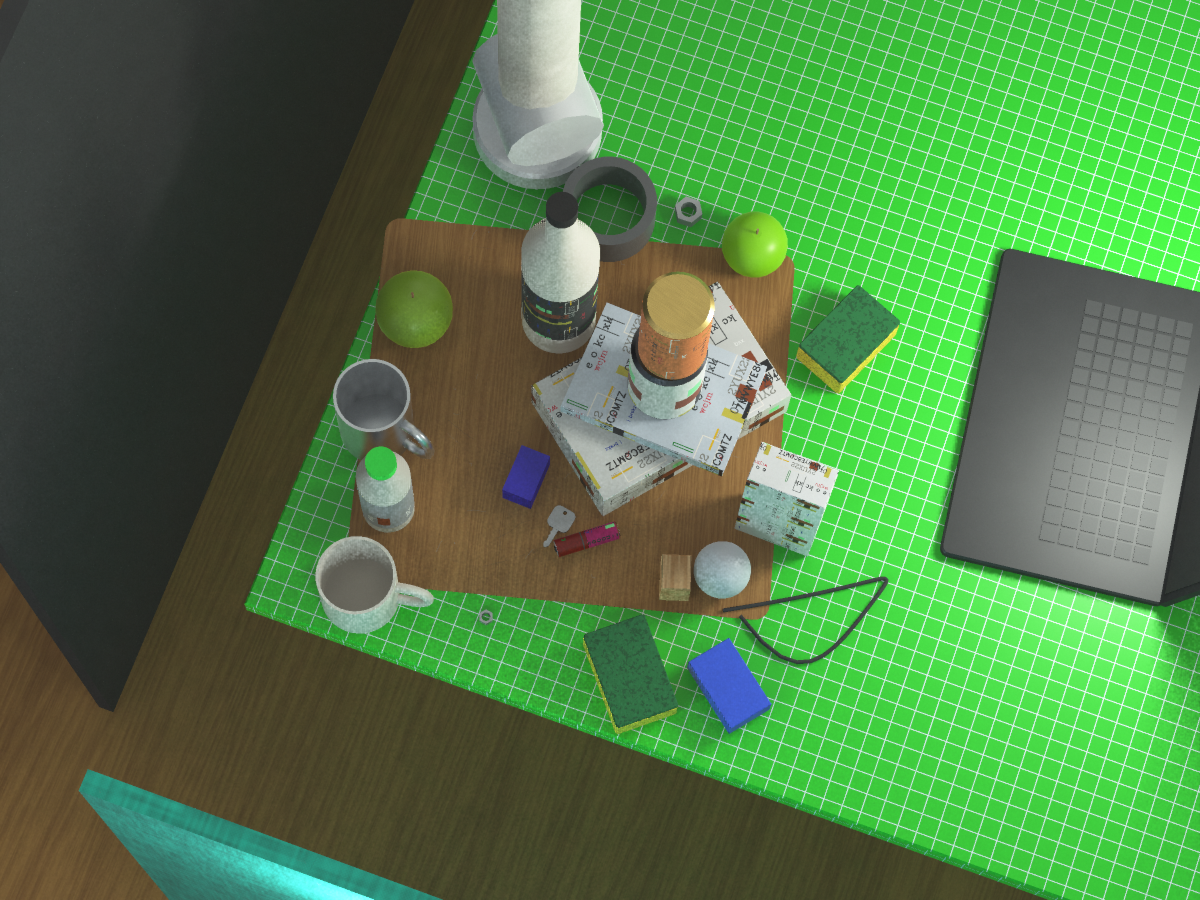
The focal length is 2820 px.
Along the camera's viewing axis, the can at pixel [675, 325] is 8.4 feet out.
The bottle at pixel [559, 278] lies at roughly 8.8 feet from the camera.
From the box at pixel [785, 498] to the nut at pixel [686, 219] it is 1.3 feet.
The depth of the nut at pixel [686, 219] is 9.6 feet.
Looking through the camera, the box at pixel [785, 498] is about 8.8 feet away.
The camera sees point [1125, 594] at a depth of 9.2 feet.
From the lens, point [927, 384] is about 9.5 feet away.
